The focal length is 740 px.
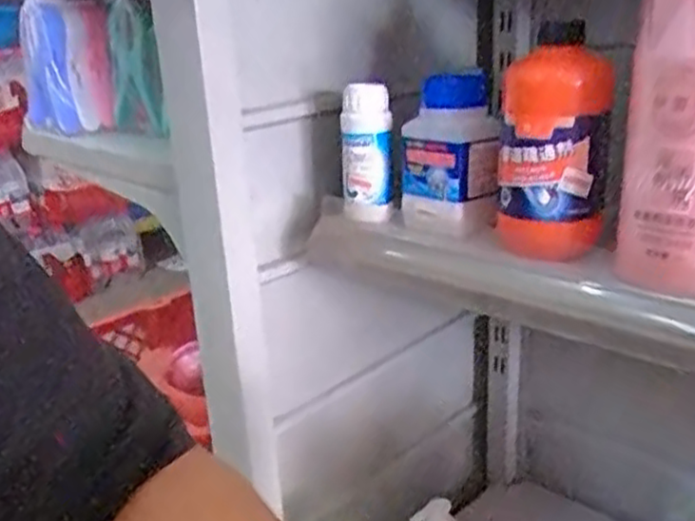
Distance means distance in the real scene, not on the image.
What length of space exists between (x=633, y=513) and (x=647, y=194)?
0.580 meters

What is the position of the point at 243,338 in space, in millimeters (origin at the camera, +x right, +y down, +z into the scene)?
(-84, 63, 598)

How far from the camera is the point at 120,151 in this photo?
2.261 feet

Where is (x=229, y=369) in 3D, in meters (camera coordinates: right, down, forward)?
(-0.096, 0.089, 0.603)

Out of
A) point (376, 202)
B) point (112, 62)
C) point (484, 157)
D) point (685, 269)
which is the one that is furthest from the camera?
point (112, 62)

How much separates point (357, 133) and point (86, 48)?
0.329m

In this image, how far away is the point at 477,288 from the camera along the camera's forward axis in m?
0.528

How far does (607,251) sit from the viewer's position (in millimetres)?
463

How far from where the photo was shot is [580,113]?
46.1 centimetres

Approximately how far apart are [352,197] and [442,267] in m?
0.101

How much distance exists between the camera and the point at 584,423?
0.861 meters

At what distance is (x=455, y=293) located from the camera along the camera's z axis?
1.795 ft

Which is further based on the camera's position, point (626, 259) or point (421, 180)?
point (421, 180)

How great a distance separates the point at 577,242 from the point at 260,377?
0.933 ft

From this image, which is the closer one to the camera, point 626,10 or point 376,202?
point 626,10

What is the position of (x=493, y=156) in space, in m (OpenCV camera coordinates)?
(0.101, -0.072, 0.512)

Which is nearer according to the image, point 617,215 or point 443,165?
point 617,215

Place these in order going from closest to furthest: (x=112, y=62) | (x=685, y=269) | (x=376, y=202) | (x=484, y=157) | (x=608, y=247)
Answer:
(x=685, y=269)
(x=608, y=247)
(x=484, y=157)
(x=376, y=202)
(x=112, y=62)

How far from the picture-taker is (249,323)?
0.594 metres

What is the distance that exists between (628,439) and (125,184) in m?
0.606

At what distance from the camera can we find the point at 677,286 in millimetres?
433

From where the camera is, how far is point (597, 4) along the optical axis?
53.2 cm

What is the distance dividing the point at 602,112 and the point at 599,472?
565mm
